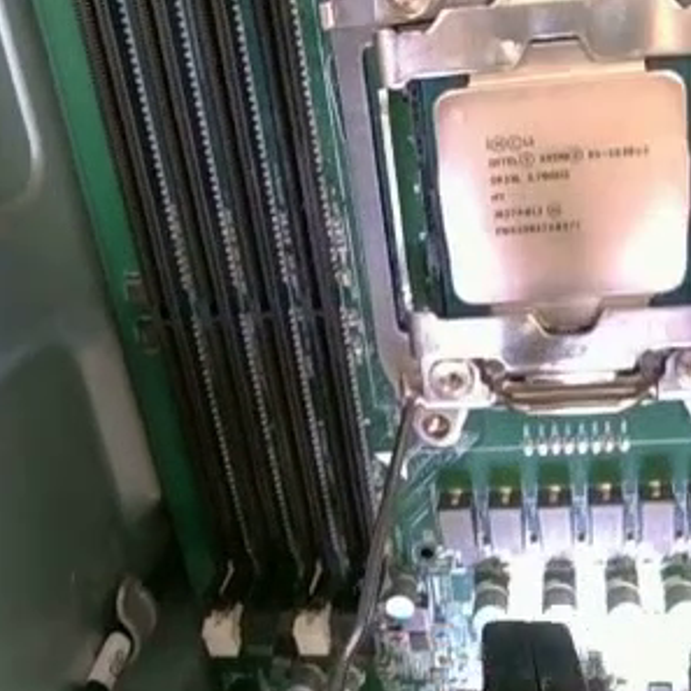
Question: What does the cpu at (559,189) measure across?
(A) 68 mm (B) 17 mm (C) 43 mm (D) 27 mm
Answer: C

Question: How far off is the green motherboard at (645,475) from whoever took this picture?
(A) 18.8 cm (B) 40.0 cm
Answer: A

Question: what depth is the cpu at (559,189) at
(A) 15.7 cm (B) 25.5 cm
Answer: A

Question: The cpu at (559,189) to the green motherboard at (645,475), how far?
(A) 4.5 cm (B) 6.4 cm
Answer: B

